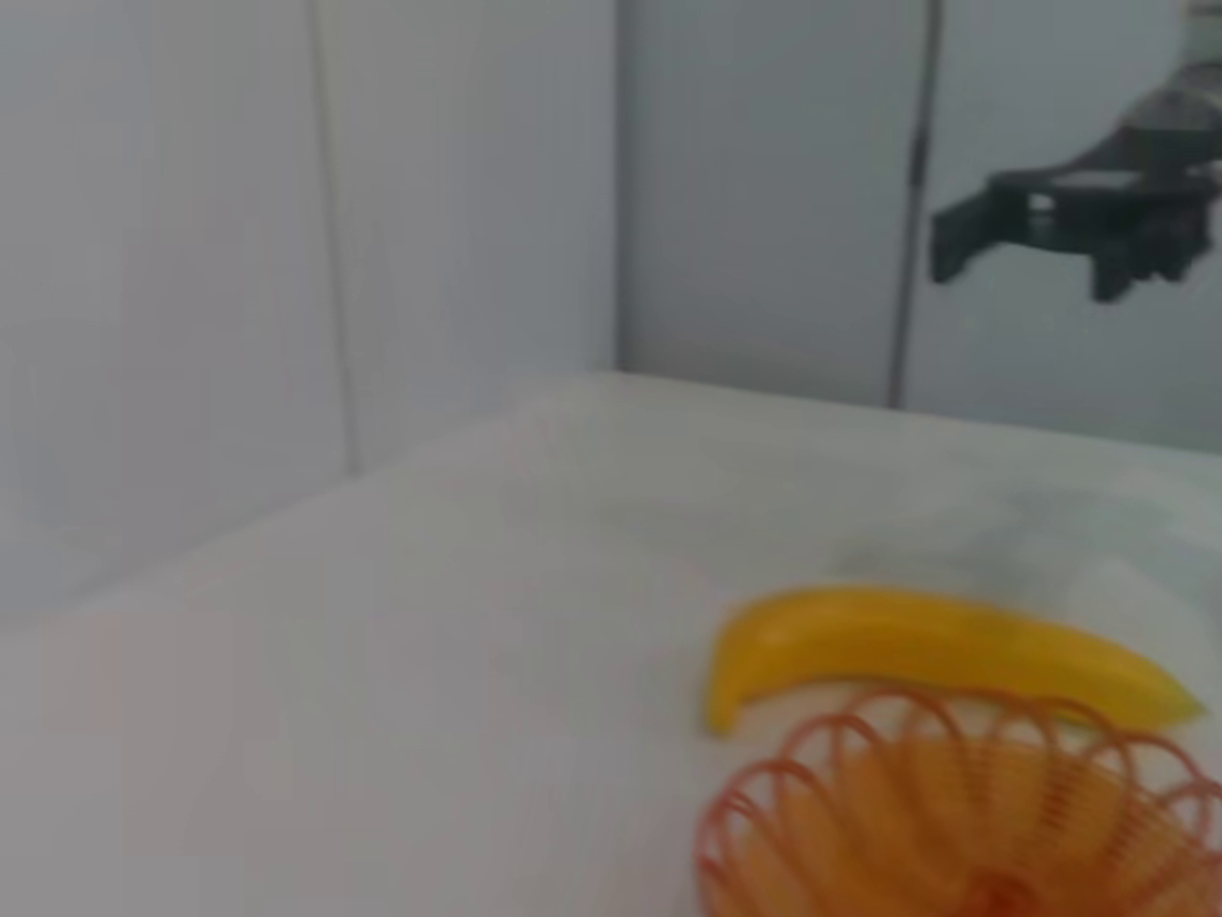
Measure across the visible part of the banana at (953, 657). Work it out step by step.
Actual size ~ 16.9 cm
Opposite edges: (712, 660), (1140, 656)
Size in pixels = sqrt((1140 - 712)**2 + (660 - 656)**2) = 428 px
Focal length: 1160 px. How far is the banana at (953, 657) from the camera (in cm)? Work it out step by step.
Depth = focal length * actual size / size in pixels = 1160 * 16.9 / 428 = 45.8 cm
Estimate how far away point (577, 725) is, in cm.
45.3
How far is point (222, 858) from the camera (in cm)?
37.4
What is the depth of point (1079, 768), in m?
0.371
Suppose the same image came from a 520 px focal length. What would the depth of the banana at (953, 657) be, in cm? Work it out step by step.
Depth = focal length * actual size / size in pixels = 520 * 16.9 / 428 = 20.5 cm
